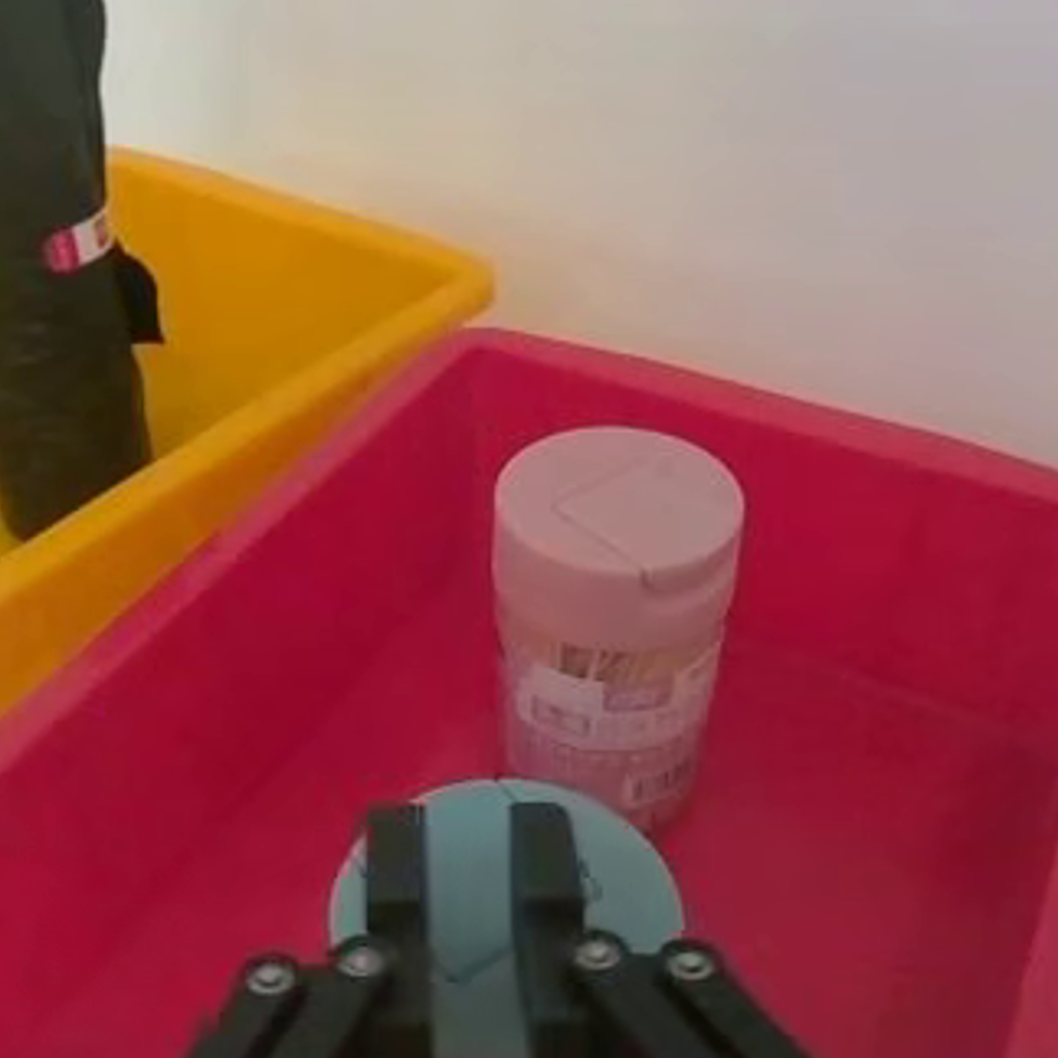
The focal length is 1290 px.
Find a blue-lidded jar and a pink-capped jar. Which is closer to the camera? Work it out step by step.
Blue-lidded jar: pixel (633, 869), depth ≈ 18.2 cm
Pink-capped jar: pixel (607, 614), depth ≈ 24.3 cm
Comparison: 18.2 < 24.3
Closer to the camera: blue-lidded jar
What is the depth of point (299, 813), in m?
0.30
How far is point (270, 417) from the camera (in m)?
0.31
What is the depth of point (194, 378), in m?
0.44
